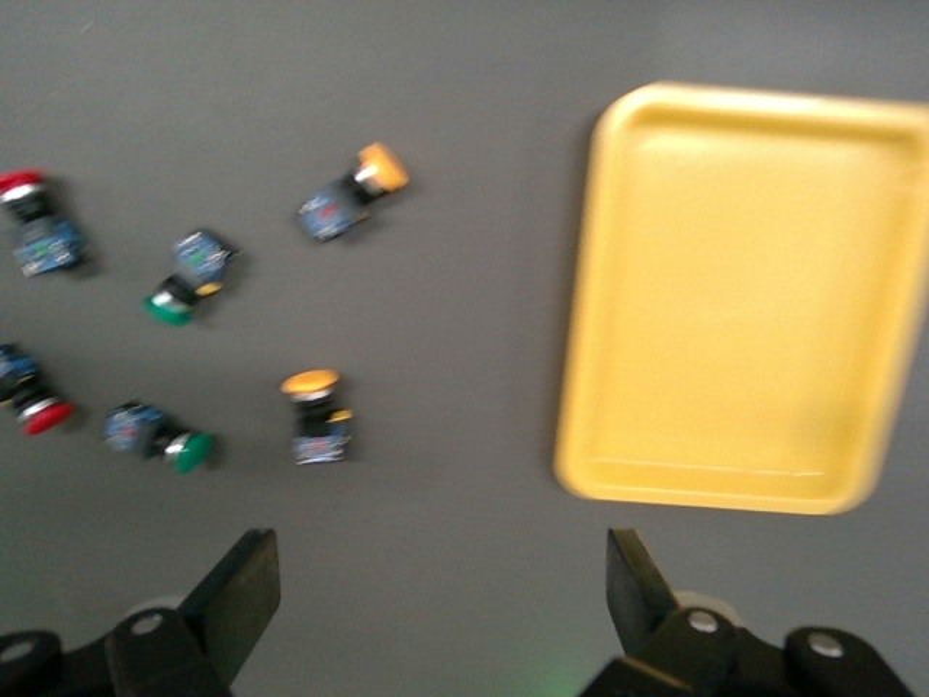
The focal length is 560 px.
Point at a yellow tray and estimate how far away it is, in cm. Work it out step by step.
Position in the image: (749, 294)
Opposite edges: (728, 506), (764, 93)
Span in the image = sqrt((764 - 728)**2 + (506 - 93)**2) = 415 px
Physical span ~ 33.4 cm
Depth = focal length * physical span / span in the image = 560 * 33.4 / 415 = 45.1 cm
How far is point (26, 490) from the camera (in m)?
0.533
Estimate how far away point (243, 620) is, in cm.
12.9
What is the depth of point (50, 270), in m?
0.459
